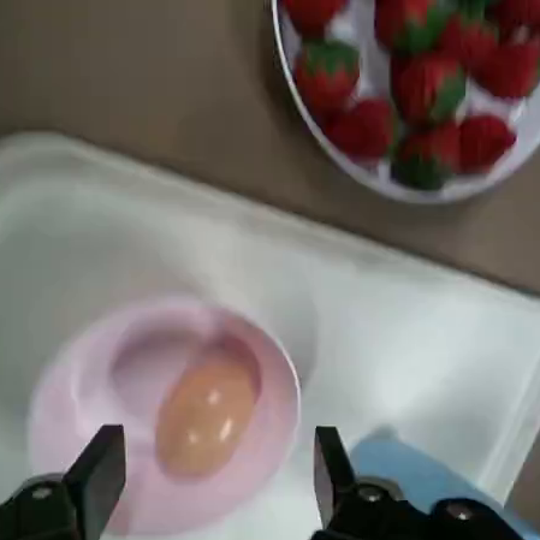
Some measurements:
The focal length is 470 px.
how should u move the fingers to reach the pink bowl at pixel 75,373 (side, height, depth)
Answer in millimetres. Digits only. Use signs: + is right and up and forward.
(-67, +11, +46)
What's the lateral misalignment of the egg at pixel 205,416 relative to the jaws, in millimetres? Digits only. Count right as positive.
-11
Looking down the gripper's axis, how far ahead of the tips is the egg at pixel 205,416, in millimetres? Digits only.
53
